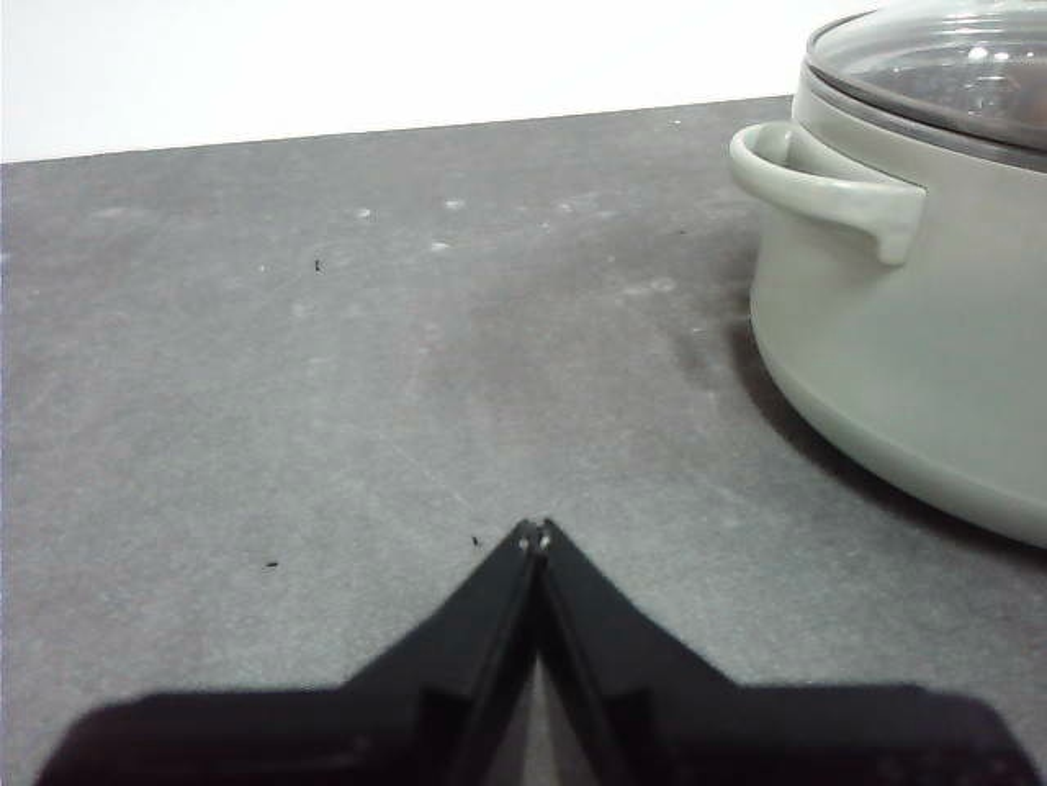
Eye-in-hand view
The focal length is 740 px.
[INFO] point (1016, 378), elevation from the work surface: 0.07 meters
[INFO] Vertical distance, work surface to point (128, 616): 0.00 meters
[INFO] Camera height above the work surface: 0.20 meters
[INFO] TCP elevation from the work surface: 0.10 meters
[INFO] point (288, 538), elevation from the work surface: 0.00 meters
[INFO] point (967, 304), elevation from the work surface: 0.09 meters
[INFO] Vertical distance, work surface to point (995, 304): 0.09 meters
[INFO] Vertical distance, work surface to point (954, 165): 0.13 meters
